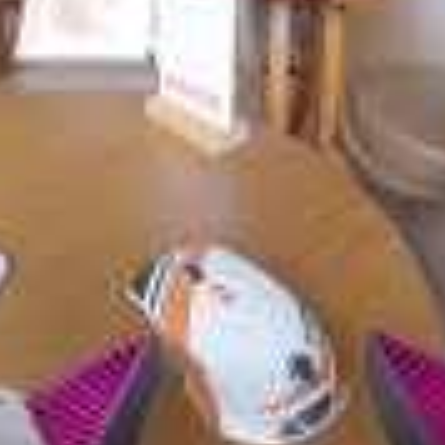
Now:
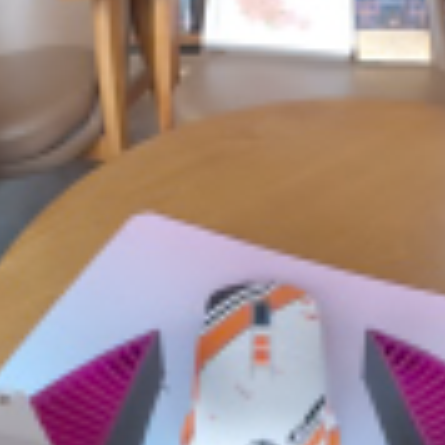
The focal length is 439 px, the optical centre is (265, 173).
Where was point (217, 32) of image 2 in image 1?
[31, 46]
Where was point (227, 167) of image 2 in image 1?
out of view
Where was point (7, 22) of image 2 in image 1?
out of view
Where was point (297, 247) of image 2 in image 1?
out of view
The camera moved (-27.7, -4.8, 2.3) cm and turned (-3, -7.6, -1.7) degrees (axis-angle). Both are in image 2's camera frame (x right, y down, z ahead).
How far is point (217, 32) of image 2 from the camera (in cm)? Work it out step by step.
Same point in image 1: (31, 46)
Lens distortion: too large to triangulate
Depth ≈ 81.8 cm
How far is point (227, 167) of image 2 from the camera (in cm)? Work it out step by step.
Same point in image 1: out of view, so can't triangulate
Depth ≈ 36.5 cm
